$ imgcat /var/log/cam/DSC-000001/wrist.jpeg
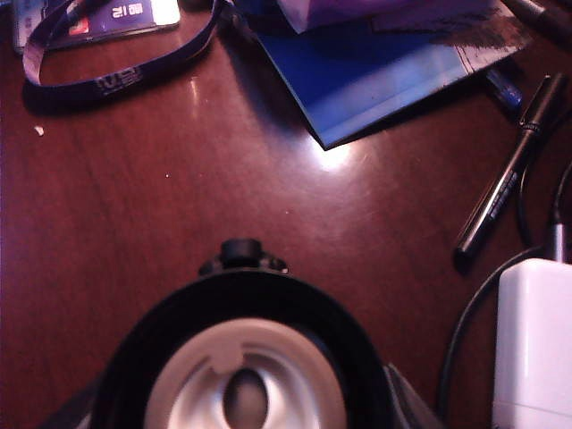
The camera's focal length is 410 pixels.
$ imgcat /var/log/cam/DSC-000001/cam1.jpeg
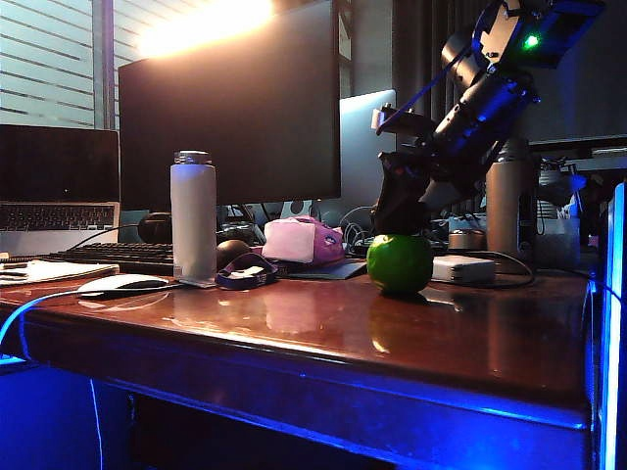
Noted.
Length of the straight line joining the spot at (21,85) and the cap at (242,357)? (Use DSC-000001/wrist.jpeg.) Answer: Around 25.2 centimeters.
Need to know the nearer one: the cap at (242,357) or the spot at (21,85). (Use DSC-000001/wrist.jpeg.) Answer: The cap at (242,357) is the nearer one.
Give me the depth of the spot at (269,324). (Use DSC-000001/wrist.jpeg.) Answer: About 8.8 centimeters from the camera.
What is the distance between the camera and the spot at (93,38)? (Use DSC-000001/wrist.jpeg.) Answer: Estimated at 26.3 centimeters.
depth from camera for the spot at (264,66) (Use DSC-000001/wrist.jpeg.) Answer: 25.9 centimeters.
